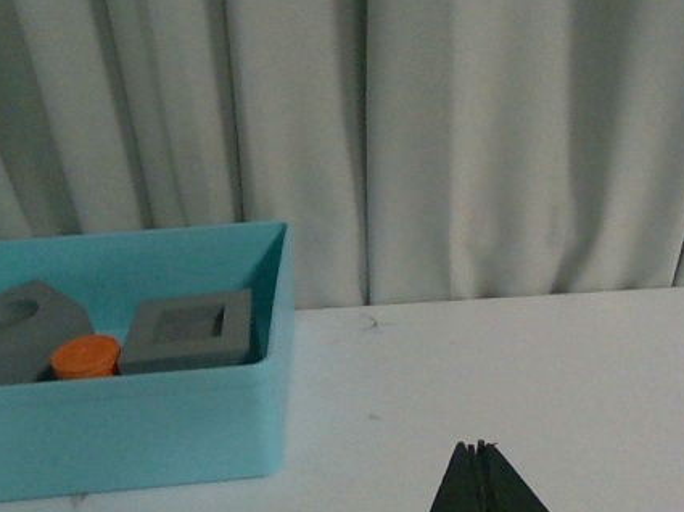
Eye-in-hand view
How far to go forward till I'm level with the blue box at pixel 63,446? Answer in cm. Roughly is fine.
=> 24 cm
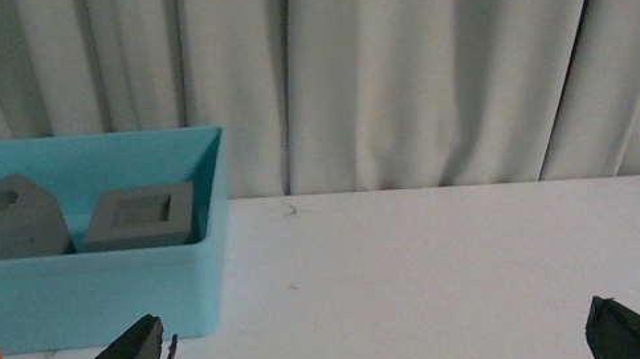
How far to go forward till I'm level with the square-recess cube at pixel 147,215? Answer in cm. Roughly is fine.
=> 33 cm
